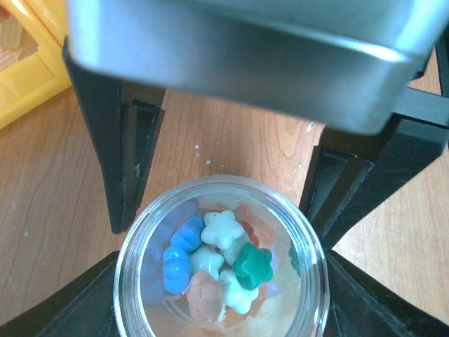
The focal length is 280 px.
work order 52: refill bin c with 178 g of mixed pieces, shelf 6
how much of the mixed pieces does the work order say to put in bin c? it says to refill bin c with 178 g of mixed pieces.
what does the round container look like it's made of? clear plastic or glass
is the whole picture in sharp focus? no, it's a bit soft overall, and the big grey part at the top is blurry.
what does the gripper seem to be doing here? it seems to be gripping or reaching for a clear round container with small colorful pieces in it.
